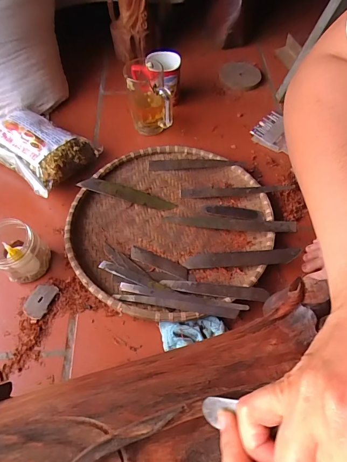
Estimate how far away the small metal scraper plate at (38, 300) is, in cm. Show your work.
Endpoints: (50, 283), (29, 318)
Actual span ≈ 6.3 cm
Apparent span = √((50 − 29)² + (318 − 283)²) = 41 px
Focal length ≈ 320 px
Distance from the camera = focal length × actual span ÷ apparent span = 320 × 6.3 ÷ 41 = 49.2 cm
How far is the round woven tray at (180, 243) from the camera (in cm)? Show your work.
Endpoints: (63, 235), (275, 235)
Actual span ≈ 36.1 cm
Apparent span = 275 − 63 = 212 px
Distance from the camera = focal length × actual span ÷ apparent span = 320 × 36.1 ÷ 212 = 54.5 cm
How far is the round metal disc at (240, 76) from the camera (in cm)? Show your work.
Endpoints: (219, 76), (262, 76)
Actual span ≈ 10.2 cm
Apparent span = 262 − 219 = 43 px
Distance from the camera = focal length × actual span ÷ apparent span = 320 × 10.2 ÷ 43 = 75.9 cm
